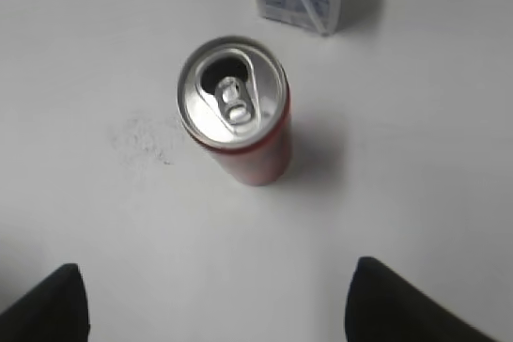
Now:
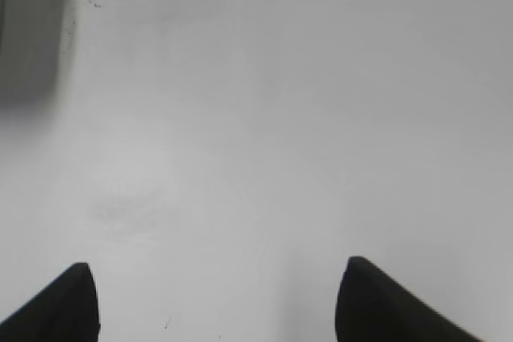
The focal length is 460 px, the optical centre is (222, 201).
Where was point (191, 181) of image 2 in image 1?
[258, 341]
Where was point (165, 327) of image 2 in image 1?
out of view
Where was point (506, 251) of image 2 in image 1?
out of view
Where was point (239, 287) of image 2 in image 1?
out of view
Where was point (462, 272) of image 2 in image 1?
out of view
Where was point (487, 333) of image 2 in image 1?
out of view
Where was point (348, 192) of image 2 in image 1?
out of view
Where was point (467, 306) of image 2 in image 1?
out of view
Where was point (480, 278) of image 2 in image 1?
out of view
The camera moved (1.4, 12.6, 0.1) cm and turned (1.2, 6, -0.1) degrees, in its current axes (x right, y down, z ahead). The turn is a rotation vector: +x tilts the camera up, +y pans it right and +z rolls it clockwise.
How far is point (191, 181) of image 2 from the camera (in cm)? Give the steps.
In image 1: (258, 341)
Lens distortion: small
Without the rotation = (258, 341) rotated by (-1.2, -6, 0.1) degrees = (210, 351)
Disparity in y = 351 - 181 = 170 px
Pixels from centre = 351 - 201 = 150 px
Depth = (focal length * move down - pixels from centre * move ahead) / disparity = (460 * 12.6 - 150 * 0.1) / 170 = (5796 - 15) / 170 = 5781 / 170 = 34.0 cm
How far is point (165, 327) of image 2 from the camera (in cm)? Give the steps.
In image 1: out of view, so can't triangulate
Depth ~ 33.0 cm
